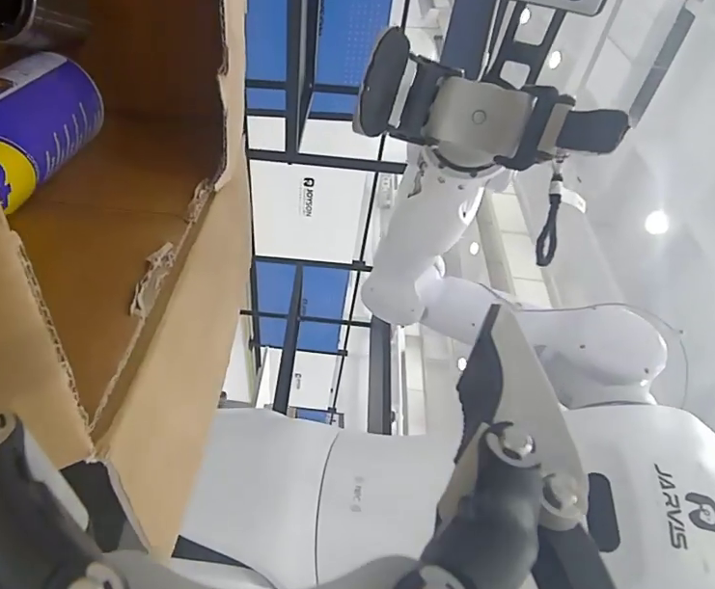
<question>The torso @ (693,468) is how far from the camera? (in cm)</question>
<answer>46.0 centimeters</answer>
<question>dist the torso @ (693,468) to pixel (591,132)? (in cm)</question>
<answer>35.6 centimeters</answer>
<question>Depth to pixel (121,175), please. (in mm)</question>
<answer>283 millimeters</answer>
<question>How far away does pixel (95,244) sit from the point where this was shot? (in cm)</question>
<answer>24.1 centimeters</answer>
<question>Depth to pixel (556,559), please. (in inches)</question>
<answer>3.3 inches</answer>
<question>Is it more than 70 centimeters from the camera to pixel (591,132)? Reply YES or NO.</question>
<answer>NO</answer>
